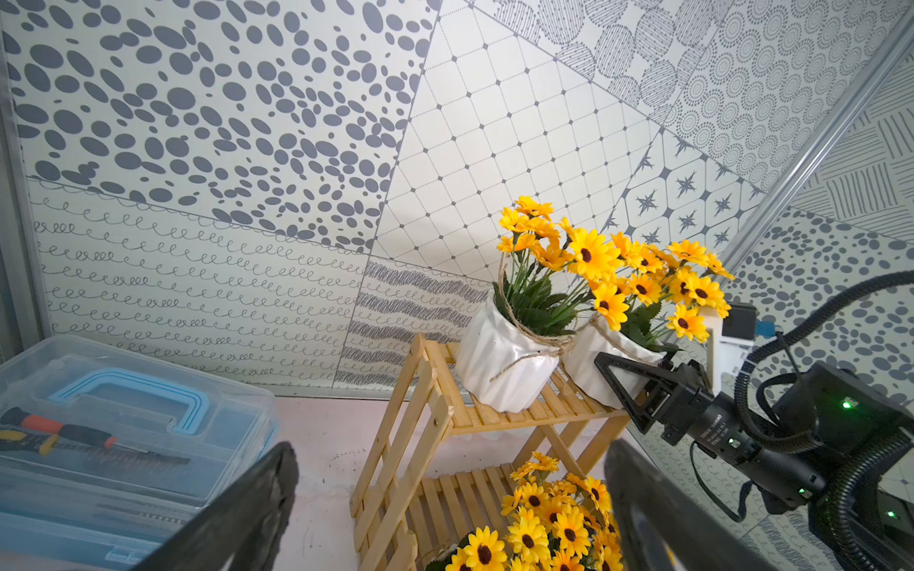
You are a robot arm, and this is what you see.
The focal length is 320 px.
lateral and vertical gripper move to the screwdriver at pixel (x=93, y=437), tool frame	36.3 centimetres to the left, then 19.4 centimetres down
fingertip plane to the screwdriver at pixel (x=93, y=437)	16.0 centimetres
